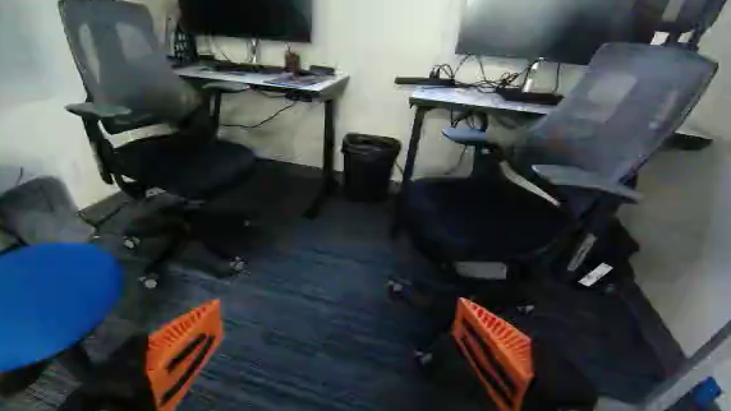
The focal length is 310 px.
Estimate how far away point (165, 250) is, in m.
1.508
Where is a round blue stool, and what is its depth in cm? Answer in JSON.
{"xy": [26, 306], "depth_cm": 57.1}
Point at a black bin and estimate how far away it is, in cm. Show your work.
Pixel: (369, 169)
Opposite edges: (364, 202), (372, 135)
Span in pixels = √((372 − 364)² + (202 − 135)²) = 67 px
Real span ≈ 46.2 cm
Depth = focal length × real span / span in pixels = 310 × 46.2 / 67 = 213.8 cm
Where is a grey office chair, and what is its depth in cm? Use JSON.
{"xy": [130, 52], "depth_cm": 121.3}
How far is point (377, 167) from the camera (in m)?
2.027
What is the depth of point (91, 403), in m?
0.100
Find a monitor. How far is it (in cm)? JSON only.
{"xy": [242, 0], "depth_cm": 173.2}
